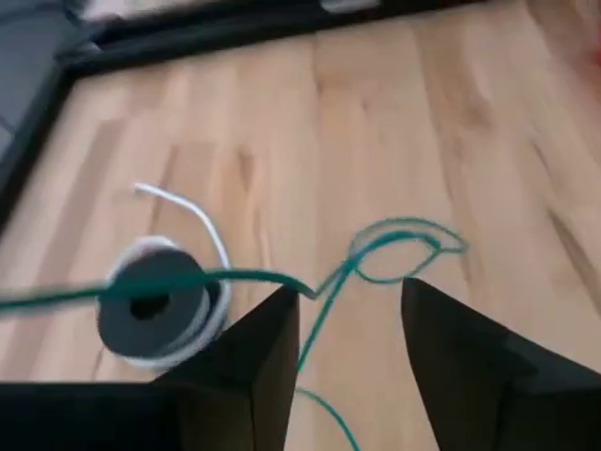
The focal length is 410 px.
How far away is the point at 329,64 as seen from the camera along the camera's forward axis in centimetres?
36.5

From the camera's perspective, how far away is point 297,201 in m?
0.292

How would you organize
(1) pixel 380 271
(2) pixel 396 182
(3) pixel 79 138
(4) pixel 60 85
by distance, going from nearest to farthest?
1. (1) pixel 380 271
2. (2) pixel 396 182
3. (3) pixel 79 138
4. (4) pixel 60 85

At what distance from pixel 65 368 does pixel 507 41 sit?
41.0 cm

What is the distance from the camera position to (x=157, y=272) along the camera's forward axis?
247 mm

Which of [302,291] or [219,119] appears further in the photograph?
[219,119]

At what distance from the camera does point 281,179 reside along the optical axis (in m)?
0.307

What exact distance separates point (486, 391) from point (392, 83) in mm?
311

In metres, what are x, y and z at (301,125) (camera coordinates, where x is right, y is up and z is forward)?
(0.001, 0.081, 0.333)

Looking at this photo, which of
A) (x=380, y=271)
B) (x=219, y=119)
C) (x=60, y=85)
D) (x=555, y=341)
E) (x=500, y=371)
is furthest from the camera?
(x=60, y=85)

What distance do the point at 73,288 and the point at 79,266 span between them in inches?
0.71

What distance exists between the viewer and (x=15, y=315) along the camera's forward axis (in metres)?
0.298

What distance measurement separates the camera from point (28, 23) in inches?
91.49

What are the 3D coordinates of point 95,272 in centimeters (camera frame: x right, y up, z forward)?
(-14.9, -3.4, 30.2)

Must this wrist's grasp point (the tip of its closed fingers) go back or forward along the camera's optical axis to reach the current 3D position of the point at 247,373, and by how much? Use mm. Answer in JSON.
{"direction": "back", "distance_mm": 50}

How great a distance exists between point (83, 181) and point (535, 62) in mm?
387

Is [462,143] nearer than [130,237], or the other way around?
[462,143]

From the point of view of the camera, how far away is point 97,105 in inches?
16.38

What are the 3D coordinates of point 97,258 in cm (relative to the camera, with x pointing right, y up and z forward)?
(-15.2, -2.5, 30.9)

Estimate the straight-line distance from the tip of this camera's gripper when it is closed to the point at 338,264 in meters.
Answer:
0.149

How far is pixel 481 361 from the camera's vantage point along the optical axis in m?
0.063

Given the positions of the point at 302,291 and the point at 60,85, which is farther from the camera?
the point at 60,85

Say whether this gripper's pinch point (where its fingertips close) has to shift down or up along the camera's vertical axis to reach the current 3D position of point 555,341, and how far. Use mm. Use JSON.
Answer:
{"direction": "down", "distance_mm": 40}

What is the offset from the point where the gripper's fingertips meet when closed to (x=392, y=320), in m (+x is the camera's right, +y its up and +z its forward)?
(0.038, -0.034, 0.122)

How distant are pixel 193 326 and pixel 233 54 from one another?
0.290m

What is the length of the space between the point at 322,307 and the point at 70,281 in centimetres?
19.1

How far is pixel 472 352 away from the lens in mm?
66
